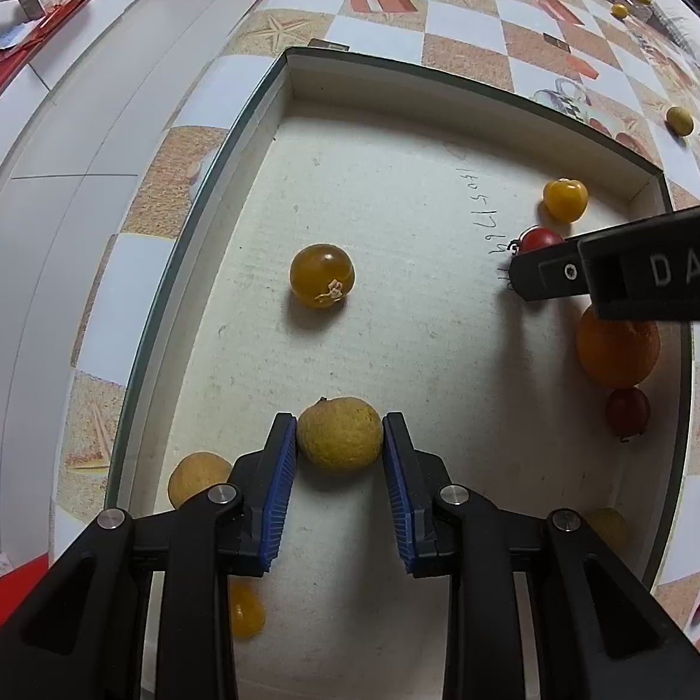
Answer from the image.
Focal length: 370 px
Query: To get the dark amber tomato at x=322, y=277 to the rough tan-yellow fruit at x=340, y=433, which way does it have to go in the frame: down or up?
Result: down
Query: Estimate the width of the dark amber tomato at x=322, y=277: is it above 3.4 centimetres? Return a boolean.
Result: false
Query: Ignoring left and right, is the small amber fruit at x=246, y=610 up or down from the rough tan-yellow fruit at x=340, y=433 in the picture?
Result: down
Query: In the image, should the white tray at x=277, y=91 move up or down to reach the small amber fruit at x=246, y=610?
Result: down
